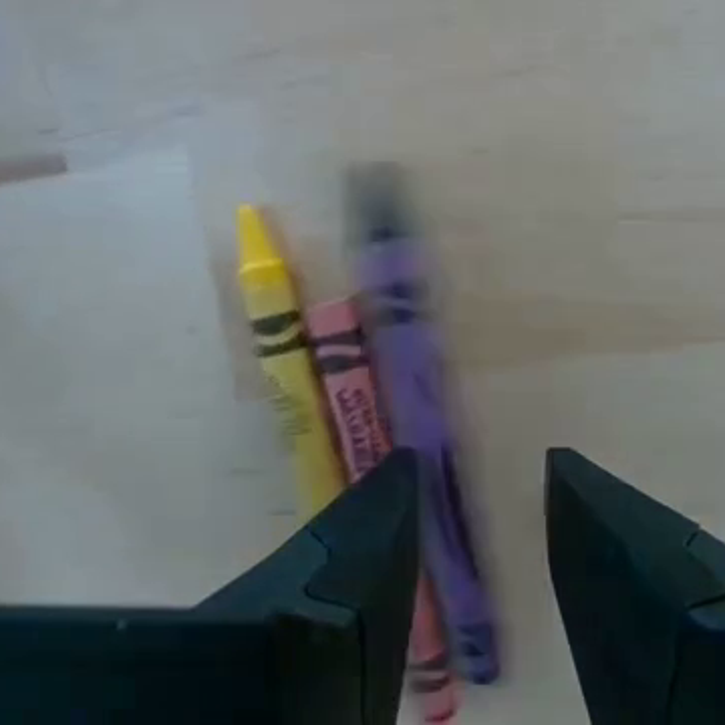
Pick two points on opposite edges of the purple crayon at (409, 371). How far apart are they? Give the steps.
Real size ≈ 9.4 cm
Endpoints: (365, 167), (477, 680)
Size in the image = sqrt((477 - 365)^2 + (680 - 167)^2) = 525 px
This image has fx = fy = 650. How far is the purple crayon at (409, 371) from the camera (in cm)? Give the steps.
Distance from the camera = focal length * real size / size in the image = 650 * 9.4 / 525 = 11.6 cm
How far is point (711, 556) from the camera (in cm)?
6.8
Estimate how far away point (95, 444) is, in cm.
12.6
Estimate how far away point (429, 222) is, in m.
0.110
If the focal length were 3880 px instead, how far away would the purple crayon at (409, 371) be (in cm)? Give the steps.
Distance from the camera = focal length * real size / size in the image = 3880 * 9.4 / 525 = 69.5 cm
